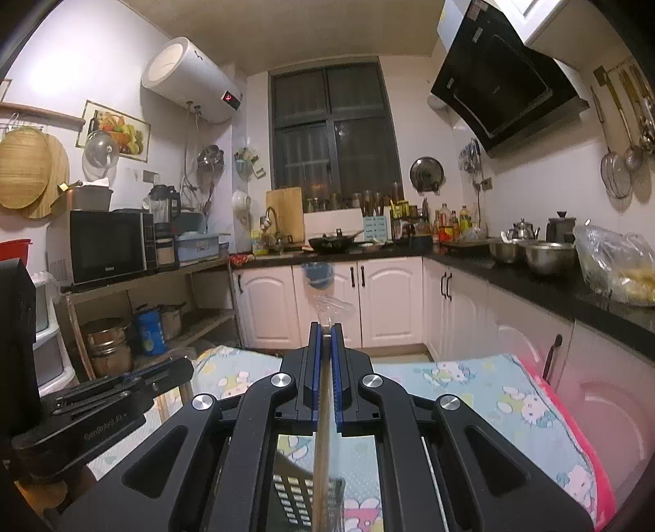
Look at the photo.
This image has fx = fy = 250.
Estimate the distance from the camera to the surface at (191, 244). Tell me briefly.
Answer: Approximately 1.28m.
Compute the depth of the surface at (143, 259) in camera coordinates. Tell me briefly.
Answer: Around 0.88m.
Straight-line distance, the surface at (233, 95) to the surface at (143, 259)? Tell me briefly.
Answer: Close to 1.48m.
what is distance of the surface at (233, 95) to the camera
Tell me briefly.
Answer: I'd estimate 1.54m.
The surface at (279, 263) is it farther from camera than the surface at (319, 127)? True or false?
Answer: False
